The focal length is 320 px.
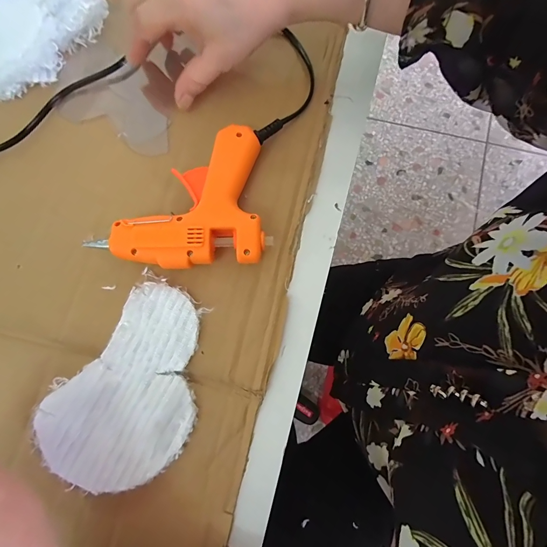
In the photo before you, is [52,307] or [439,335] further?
[52,307]

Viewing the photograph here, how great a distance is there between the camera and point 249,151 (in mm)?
257

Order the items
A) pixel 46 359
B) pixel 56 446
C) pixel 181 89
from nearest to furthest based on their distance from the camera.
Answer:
pixel 56 446
pixel 46 359
pixel 181 89

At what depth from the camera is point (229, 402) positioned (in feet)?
0.766

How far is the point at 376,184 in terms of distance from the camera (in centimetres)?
114.2

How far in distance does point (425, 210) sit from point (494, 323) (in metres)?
1.035

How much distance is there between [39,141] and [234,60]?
0.184 m

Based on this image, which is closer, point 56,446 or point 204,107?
point 56,446

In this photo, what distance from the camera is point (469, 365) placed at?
0.204 m

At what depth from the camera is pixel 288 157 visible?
0.271m

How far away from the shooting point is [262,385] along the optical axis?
9.34 inches

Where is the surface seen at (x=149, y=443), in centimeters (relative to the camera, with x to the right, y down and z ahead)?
(-8.4, 11.5, 21.5)

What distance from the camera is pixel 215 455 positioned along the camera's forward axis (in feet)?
0.746

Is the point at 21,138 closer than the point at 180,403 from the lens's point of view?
No

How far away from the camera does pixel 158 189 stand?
0.892 ft

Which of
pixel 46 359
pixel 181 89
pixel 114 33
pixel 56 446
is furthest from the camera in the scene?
pixel 114 33

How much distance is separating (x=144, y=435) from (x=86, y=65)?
0.324m

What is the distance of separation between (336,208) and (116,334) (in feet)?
0.658

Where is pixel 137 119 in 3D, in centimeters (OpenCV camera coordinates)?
(-12.2, -13.7, 28.5)

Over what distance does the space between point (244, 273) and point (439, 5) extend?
242mm

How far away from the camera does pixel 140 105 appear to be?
11.39 inches

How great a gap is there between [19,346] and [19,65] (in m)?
0.241

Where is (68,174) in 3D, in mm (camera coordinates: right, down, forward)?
(-176, -85, 273)
